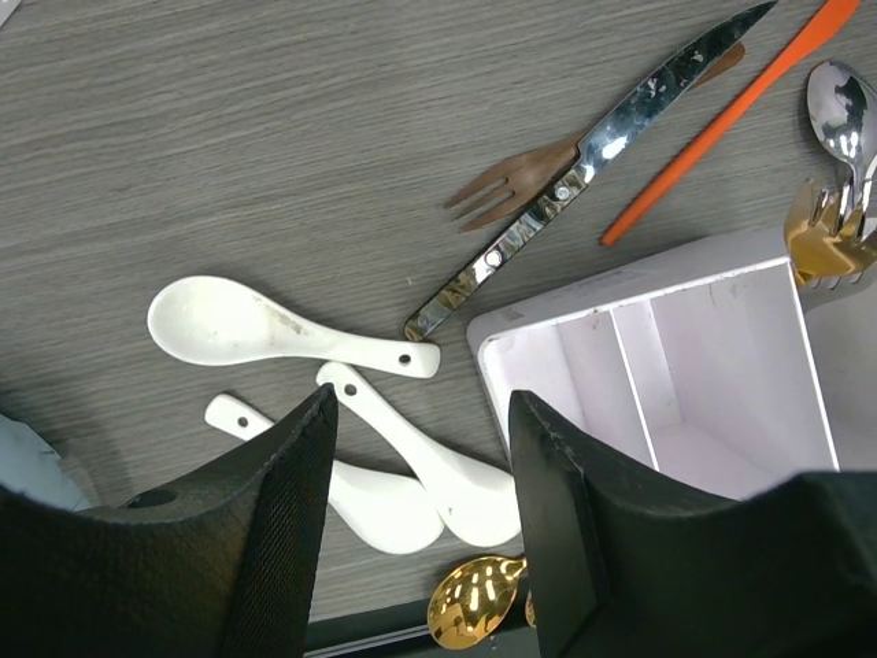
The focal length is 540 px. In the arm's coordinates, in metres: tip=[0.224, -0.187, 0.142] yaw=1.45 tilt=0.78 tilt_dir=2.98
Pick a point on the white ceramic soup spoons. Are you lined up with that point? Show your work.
White ceramic soup spoons: pixel (413, 454)
Spot straight below the gripper: (420, 344)
Gap right in the picture ≈ -0.003 m
Gap up in the picture ≈ -0.057 m
Picture right, in the arm's axes = (cos(yaw), sin(yaw)) = (cos(1.45), sin(1.45)) = (0.121, 0.993)
Picture up, in the arm's axes = (-sin(yaw), cos(yaw)) = (-0.993, 0.121)
Move = gap right · picture right + gap up · picture up = -0.003 · (0.121, 0.993) + (-0.057) · (-0.993, 0.121) = (0.056, -0.010) m
Target = tip + move = (0.224, -0.187) + (0.056, -0.010) = (0.280, -0.197) m
Length of the move = √(0.056² + (-0.010)²) = 0.057 m
Lined up (within 0.02 m)? 0.057 ≥ 0.02, so no
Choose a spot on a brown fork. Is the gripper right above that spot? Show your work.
Brown fork: pixel (507, 183)
Spot straight below the gripper: (420, 344)
Gap right in the picture ≈ 0.043 m
Gap up in the picture ≈ 0.080 m
Picture right, in the arm's axes = (cos(yaw), sin(yaw)) = (cos(1.45), sin(1.45)) = (0.121, 0.993)
Picture up, in the arm's axes = (-sin(yaw), cos(yaw)) = (-0.993, 0.121)
Move = gap right · picture right + gap up · picture up = 0.043 · (0.121, 0.993) + 0.080 · (-0.993, 0.121) = (-0.074, 0.052) m
Target = tip + move = (0.224, -0.187) + (-0.074, 0.052) = (0.150, -0.135) m
Length of the move = √((-0.074)² + 0.052²) = 0.090 m
Lined up (within 0.02 m)? 0.090 ≥ 0.02, so no
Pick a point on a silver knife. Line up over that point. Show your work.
Silver knife: pixel (589, 156)
Spot straight below the gripper: (420, 344)
Gap right in the picture ≈ 0.082 m
Gap up in the picture ≈ 0.091 m
Picture right, in the arm's axes = (cos(yaw), sin(yaw)) = (cos(1.45), sin(1.45)) = (0.121, 0.993)
Picture up, in the arm's axes = (-sin(yaw), cos(yaw)) = (-0.993, 0.121)
Move = gap right · picture right + gap up · picture up = 0.082 · (0.121, 0.993) + 0.091 · (-0.993, 0.121) = (-0.080, 0.092) m
Target = tip + move = (0.224, -0.187) + (-0.080, 0.092) = (0.144, -0.095) m
Length of the move = √((-0.080)² + 0.092²) = 0.122 m
Lined up before moving (within 0.02 m)? 0.122 ≥ 0.02, so no
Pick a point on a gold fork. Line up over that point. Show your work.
Gold fork: pixel (822, 240)
Spot straight below the gripper: (420, 344)
Gap right in the picture ≈ 0.107 m
Gap up in the picture ≈ 0.043 m
Picture right, in the arm's axes = (cos(yaw), sin(yaw)) = (cos(1.45), sin(1.45)) = (0.121, 0.993)
Picture up, in the arm's axes = (-sin(yaw), cos(yaw)) = (-0.993, 0.121)
Move = gap right · picture right + gap up · picture up = 0.107 · (0.121, 0.993) + 0.043 · (-0.993, 0.121) = (-0.030, 0.111) m
Target = tip + move = (0.224, -0.187) + (-0.030, 0.111) = (0.194, -0.076) m
Length of the move = √((-0.030)² + 0.111²) = 0.115 m
Lined up before moving (within 0.02 m)? 0.115 ≥ 0.02, so no
